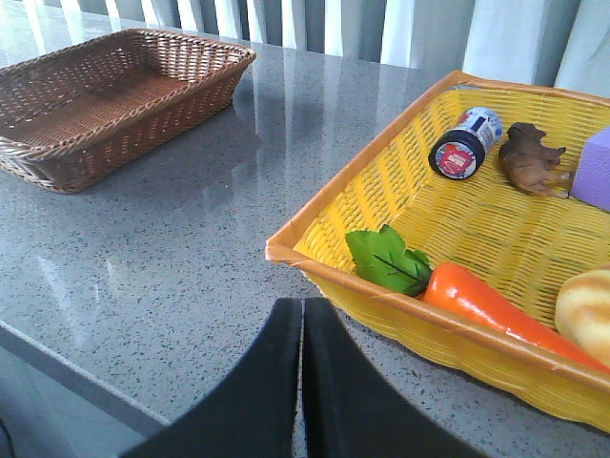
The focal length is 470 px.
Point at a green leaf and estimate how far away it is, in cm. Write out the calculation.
Pixel: (382, 257)
Opposite edges: (346, 240), (430, 273)
Span in the image = √((430 - 346)² + (273 - 240)²) = 90 px
Actual span ≈ 6.4 cm
Depth = focal length · actual span / span in the image = 470 · 6.4 / 90 = 33.4 cm
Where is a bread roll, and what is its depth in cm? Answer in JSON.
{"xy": [583, 298], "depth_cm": 30.6}
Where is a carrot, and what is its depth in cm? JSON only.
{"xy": [456, 290], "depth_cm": 29.9}
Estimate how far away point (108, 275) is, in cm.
39.2
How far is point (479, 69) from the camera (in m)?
0.737
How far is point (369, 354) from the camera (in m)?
0.323
